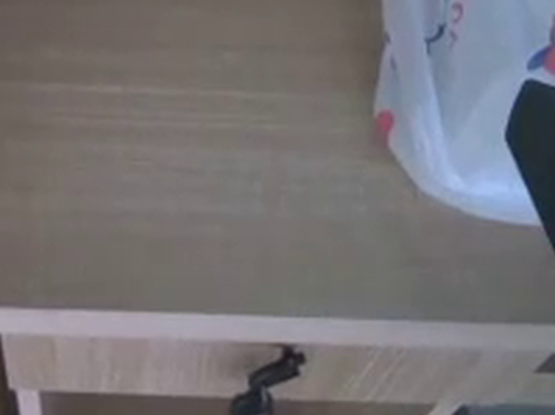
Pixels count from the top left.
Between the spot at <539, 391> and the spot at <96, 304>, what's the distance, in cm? 28.7 centimeters
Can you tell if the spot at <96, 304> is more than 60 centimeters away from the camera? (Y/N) N
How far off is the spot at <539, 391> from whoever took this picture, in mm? 579 millimeters
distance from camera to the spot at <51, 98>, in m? 0.466 meters
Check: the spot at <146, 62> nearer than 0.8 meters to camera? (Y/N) Y
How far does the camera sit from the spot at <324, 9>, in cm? 53.5 centimeters
